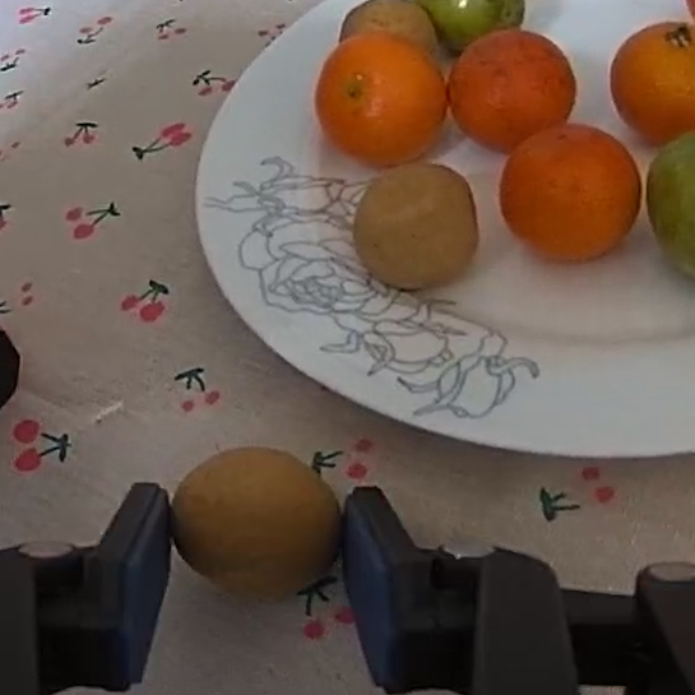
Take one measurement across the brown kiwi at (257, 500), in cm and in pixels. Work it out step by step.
Physical size ~ 2.4 cm
Edges: (257, 446), (257, 598)
Size in pixels = 598 - 446 = 152 px
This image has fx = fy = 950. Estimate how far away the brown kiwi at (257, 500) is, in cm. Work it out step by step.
Distance = focal length * physical size / size in pixels = 950 * 2.4 / 152 = 15.0 cm
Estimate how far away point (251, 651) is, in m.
0.161
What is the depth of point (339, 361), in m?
0.185
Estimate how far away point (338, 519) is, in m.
0.144
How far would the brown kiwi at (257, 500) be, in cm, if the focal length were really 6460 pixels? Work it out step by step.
Distance = focal length * physical size / size in pixels = 6460 * 2.4 / 152 = 102.0 cm
